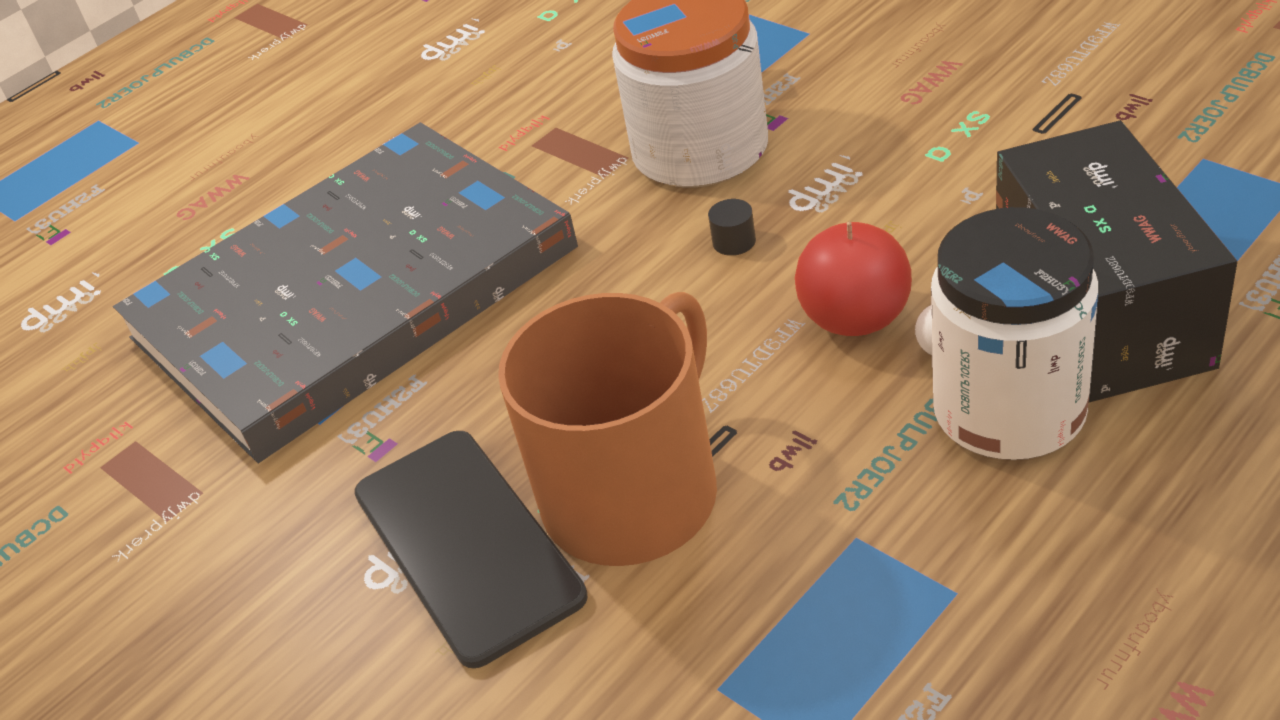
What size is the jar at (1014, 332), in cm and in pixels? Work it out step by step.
Physical size ≈ 12.1 cm
Opposite edges: (1014, 207), (1014, 458)
Apparent size = 458 − 207 = 251 px
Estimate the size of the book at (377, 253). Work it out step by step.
Physical size ≈ 23.3 cm
Opposite edges: (181, 387), (500, 171)
Apparent size = √((500 − 181)² + (387 − 171)²) = 385 px
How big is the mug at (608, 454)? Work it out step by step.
Physical size ≈ 13.1 cm
Opposite edges: (598, 294), (616, 565)
Apparent size = √((616 − 598)² + (565 − 294)²) = 272 px
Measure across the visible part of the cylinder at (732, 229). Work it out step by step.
Physical size ≈ 3.3 cm
Opposite edges: (728, 199), (736, 254)
Apparent size = √((736 − 728)² + (254 − 199)²) = 56 px
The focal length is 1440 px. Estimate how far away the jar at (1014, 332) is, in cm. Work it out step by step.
Depth = focal length × physical size / apparent size = 1440 × 12.1 / 251 = 69.4 cm
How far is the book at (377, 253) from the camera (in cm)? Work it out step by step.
Depth = focal length × physical size / apparent size = 1440 × 23.3 / 385 = 87.1 cm
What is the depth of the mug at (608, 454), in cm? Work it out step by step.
Depth = focal length × physical size / apparent size = 1440 × 13.1 / 272 = 69.4 cm
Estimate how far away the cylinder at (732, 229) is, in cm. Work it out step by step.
Depth = focal length × physical size / apparent size = 1440 × 3.3 / 56 = 84.9 cm
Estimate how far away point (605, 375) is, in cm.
73.2
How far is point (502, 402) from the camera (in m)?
0.794
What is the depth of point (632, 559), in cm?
69.6
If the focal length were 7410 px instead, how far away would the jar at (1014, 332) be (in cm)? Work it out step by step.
Depth = focal length × physical size / apparent size = 7410 × 12.1 / 251 = 357.2 cm
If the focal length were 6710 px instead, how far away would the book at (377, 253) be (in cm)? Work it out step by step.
Depth = focal length × physical size / apparent size = 6710 × 23.3 / 385 = 406.1 cm
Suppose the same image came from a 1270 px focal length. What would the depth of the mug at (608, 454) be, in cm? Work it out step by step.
Depth = focal length × physical size / apparent size = 1270 × 13.1 / 272 = 61.2 cm
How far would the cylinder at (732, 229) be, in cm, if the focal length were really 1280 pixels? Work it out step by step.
Depth = focal length × physical size / apparent size = 1280 × 3.3 / 56 = 75.4 cm
